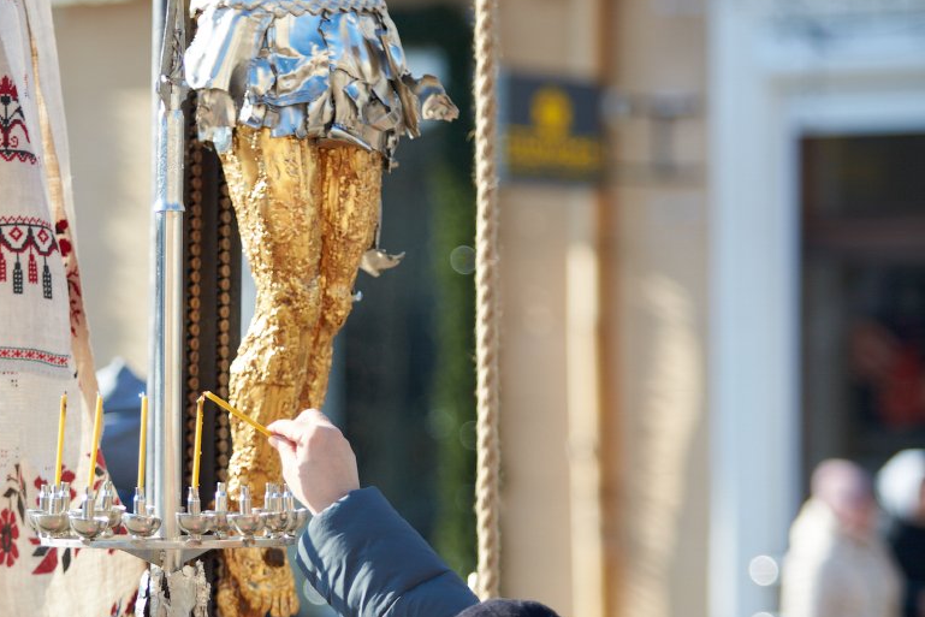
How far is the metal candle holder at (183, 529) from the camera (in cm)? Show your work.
Edge pixels: (26, 515), (298, 531)
Physical span ≈ 27.4 cm
Span in the image = √((298 - 26)² + (531 - 515)²) = 272 px
Focal length ≈ 5440 px
Depth = focal length × physical span / span in the image = 5440 × 27.4 / 272 = 548.0 cm
